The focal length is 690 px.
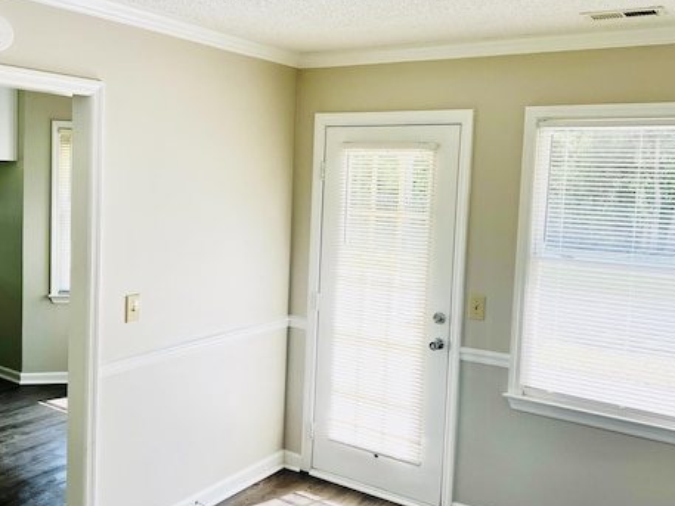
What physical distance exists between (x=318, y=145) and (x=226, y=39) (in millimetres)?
816

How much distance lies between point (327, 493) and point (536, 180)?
204 centimetres

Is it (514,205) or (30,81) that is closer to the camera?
(30,81)

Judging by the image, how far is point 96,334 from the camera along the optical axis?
2886 millimetres

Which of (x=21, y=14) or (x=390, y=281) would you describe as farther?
(x=390, y=281)

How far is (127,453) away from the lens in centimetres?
313

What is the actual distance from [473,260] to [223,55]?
1633 millimetres

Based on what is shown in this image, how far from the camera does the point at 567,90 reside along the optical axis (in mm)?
3220

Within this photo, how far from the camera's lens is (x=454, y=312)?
3566 millimetres

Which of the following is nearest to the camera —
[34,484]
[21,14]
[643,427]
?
[21,14]

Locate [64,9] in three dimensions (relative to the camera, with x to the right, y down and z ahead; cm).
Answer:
(-107, -96, 262)

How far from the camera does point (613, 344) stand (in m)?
3.18

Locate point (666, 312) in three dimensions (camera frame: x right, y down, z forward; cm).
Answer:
(141, 25, 306)

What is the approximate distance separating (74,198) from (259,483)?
6.61ft

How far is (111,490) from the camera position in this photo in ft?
10.1

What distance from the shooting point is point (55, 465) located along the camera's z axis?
3.98 m

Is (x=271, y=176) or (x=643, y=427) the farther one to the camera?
(x=271, y=176)

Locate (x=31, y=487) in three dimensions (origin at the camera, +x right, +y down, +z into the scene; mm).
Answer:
(-1659, 1274, 3689)

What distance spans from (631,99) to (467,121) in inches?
29.2

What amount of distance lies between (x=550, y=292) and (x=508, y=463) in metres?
0.88

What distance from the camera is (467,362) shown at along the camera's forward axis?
140 inches

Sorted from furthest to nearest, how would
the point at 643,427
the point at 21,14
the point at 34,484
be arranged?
the point at 34,484
the point at 643,427
the point at 21,14

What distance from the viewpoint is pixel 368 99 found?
3746 mm
